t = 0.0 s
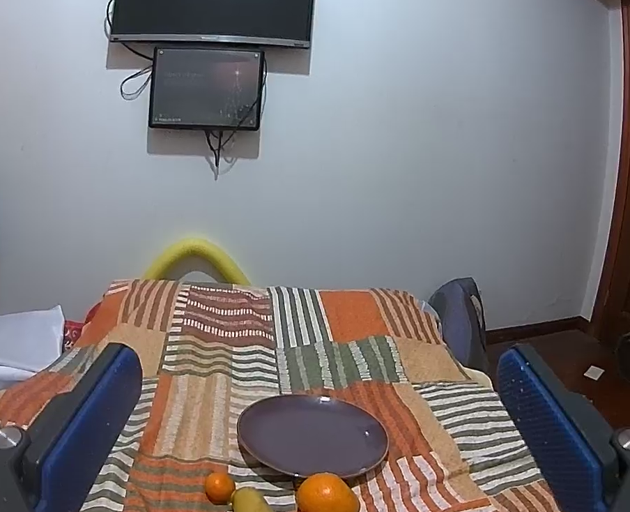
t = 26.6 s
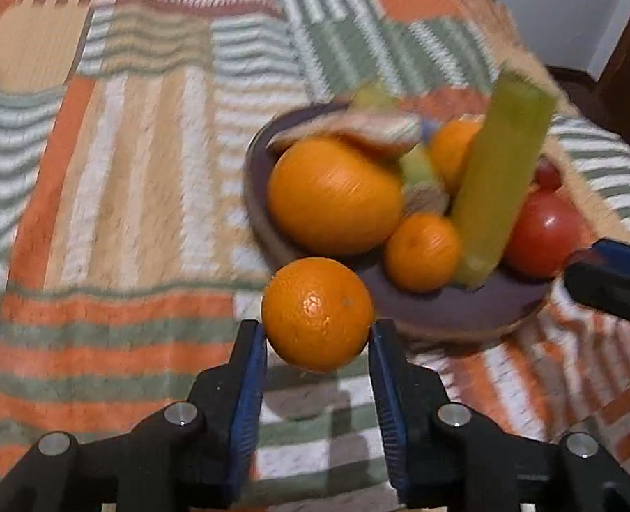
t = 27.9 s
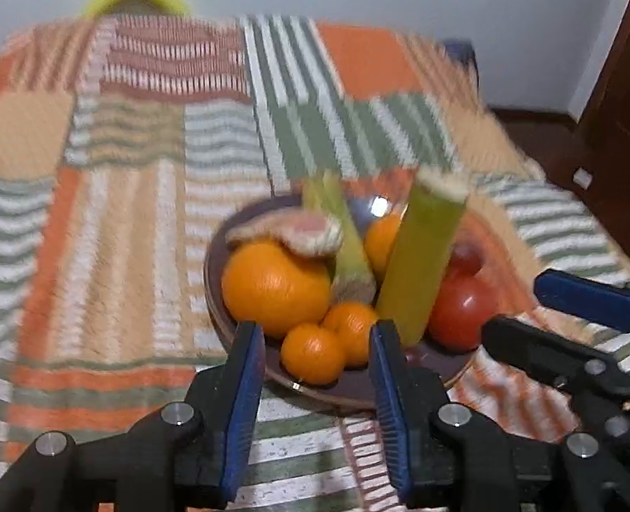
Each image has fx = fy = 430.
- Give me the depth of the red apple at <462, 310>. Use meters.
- 0.25 meters
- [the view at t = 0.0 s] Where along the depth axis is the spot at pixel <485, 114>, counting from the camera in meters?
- 1.70 meters
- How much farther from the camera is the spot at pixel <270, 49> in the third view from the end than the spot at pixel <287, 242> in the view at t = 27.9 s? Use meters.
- 1.22 meters
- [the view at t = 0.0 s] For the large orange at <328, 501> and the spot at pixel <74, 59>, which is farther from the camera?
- The spot at pixel <74, 59>
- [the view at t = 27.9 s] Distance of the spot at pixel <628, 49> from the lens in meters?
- 1.48 meters
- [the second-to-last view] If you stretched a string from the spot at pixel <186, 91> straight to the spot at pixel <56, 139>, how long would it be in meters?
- 0.10 meters
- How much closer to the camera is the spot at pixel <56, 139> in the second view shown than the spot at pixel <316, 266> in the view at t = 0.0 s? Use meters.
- 1.50 meters
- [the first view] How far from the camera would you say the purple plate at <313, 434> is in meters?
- 0.54 meters
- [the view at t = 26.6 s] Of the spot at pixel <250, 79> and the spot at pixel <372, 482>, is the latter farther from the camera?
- No
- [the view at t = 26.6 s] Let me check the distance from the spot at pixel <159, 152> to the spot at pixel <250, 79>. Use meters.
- 0.11 meters
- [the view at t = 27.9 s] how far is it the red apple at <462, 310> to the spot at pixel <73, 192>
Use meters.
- 0.30 meters
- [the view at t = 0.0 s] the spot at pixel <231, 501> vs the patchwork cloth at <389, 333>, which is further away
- The patchwork cloth at <389, 333>
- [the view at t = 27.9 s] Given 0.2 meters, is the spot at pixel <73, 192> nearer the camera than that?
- No
